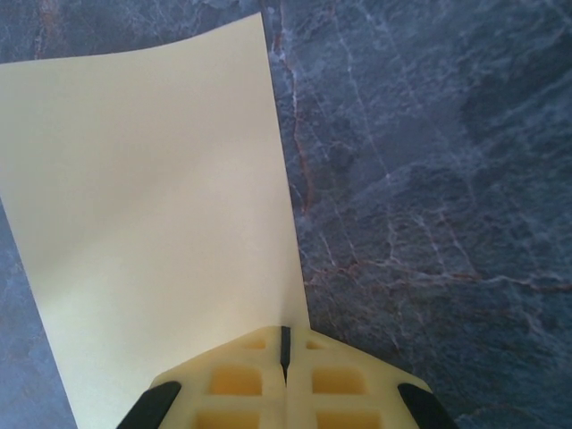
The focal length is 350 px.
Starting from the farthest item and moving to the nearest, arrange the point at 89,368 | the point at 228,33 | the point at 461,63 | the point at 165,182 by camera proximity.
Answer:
the point at 89,368, the point at 165,182, the point at 228,33, the point at 461,63

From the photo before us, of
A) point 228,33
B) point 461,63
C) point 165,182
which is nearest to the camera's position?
point 461,63

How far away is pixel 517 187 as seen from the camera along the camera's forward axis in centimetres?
5.5

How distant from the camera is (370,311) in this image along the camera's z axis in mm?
77

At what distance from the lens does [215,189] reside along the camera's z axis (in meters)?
0.088

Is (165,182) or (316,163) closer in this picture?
(316,163)

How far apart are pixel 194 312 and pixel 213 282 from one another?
0.053 ft

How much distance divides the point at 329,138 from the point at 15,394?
0.364 meters

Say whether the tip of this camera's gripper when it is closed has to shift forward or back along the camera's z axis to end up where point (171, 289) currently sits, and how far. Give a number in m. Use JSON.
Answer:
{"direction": "forward", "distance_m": 0.017}

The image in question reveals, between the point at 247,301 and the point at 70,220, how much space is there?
87 millimetres

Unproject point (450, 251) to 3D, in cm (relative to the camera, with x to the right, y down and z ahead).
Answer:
(2.9, 0.7, 6.4)

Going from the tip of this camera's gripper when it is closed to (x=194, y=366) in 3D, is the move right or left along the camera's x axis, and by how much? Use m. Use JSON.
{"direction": "left", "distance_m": 0.019}

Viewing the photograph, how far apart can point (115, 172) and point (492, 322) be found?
107 mm

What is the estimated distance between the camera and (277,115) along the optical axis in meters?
0.074

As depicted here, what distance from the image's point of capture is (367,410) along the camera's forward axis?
0.058 metres

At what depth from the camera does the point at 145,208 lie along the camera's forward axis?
10.5 cm

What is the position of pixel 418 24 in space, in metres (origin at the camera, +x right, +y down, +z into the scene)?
(0.021, -0.030, 0.055)

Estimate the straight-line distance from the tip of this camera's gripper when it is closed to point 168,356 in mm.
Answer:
58

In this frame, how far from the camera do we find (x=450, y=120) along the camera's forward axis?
0.188 feet

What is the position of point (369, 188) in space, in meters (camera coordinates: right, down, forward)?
(0.016, -0.005, 0.068)

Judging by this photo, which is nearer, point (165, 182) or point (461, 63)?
point (461, 63)

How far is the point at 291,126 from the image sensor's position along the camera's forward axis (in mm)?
73

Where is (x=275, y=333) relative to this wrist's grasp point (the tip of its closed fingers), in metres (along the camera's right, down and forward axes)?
(-0.004, -0.006, -0.010)

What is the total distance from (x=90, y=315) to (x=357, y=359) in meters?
0.132

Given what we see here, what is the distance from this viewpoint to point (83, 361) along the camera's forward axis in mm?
178

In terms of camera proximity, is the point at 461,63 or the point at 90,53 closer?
the point at 461,63
